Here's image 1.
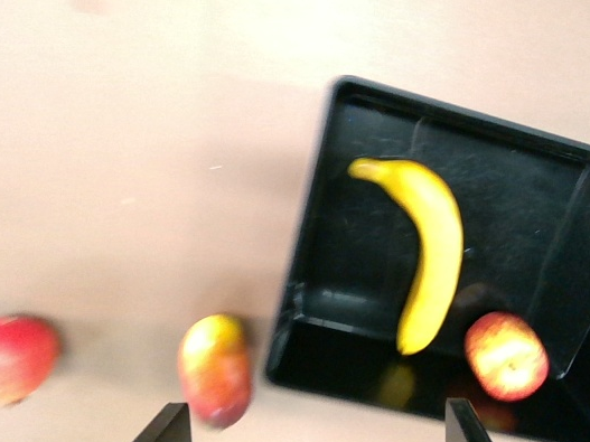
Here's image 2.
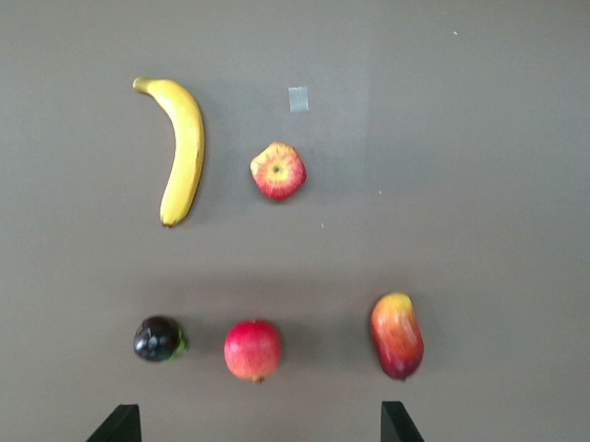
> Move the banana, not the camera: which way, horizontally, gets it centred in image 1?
Left.
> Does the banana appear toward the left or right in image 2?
Left.
